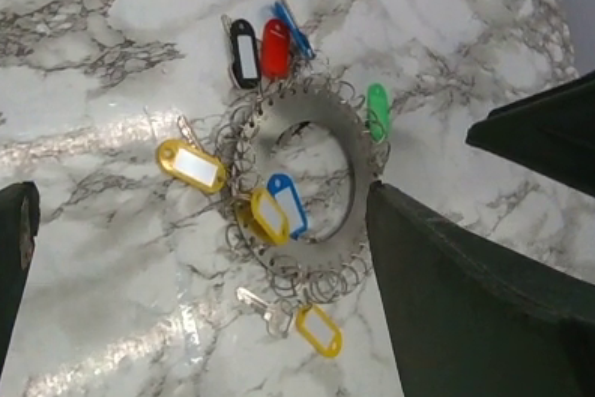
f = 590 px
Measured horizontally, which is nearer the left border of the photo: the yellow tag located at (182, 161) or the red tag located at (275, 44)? The yellow tag
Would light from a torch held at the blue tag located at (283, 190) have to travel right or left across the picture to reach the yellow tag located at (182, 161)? Left
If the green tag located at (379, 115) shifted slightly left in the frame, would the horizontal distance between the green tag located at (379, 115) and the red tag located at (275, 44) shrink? Yes
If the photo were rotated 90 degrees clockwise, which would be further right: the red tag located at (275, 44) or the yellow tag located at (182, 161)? The red tag
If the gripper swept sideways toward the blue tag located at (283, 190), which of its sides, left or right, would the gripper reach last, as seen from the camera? Right
